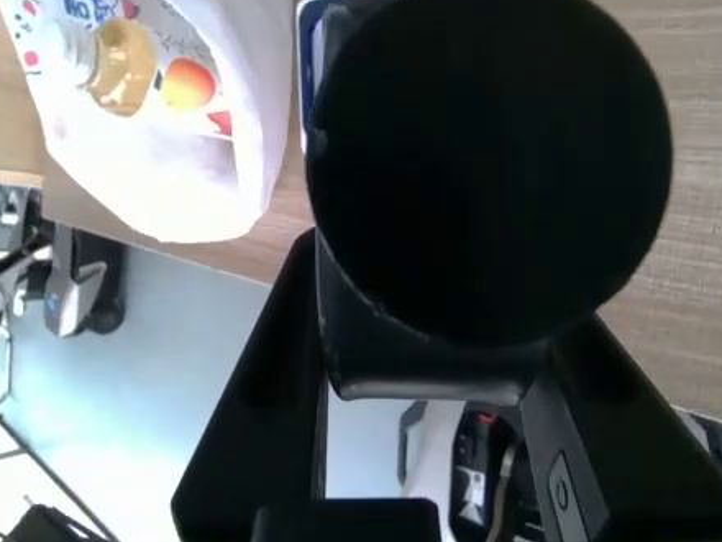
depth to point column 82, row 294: 71.7in
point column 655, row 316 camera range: 11.4in
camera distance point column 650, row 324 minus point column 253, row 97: -3.2in
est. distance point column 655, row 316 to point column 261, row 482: 11.0in
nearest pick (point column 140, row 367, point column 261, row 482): point column 261, row 482
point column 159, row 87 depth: 14.9in
